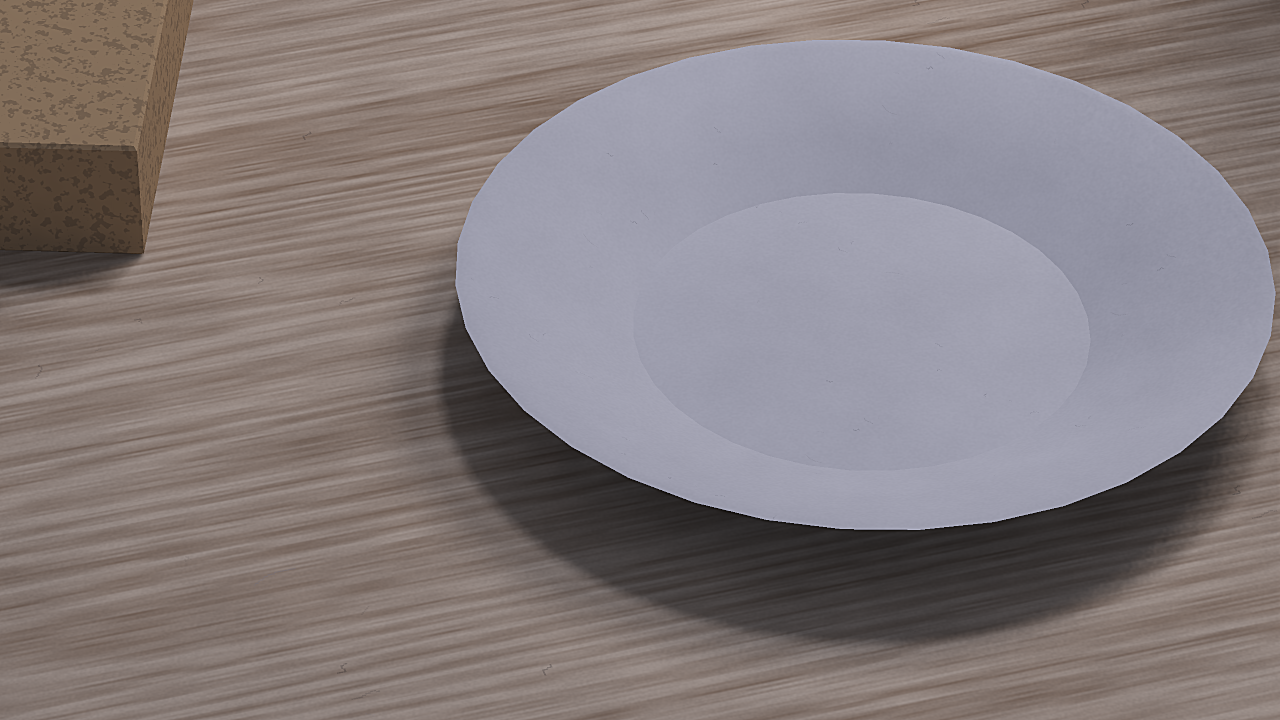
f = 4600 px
### The plate at pixel (865, 284) is less than 240 cm from camera, true? Return a boolean.
True

### Point (772, 65) is less than 50 cm from camera, true? Return a boolean.
False

### Point (1143, 62) is less than 200 cm from camera, true? Return a boolean.
True

### Point (407, 646) is less than 60 cm from camera, true? Return a boolean.
False

### Point (339, 540) is less than 40 cm from camera, true? Return a boolean.
False

### Point (422, 462) is less than 50 cm from camera, true? Return a boolean.
False

### I want to know how far point (1139, 705) is from the camera. Measure in cm. Just the number.
86.9

### Depth to point (575, 537), please. Measure in cm. Just the number.
90.6

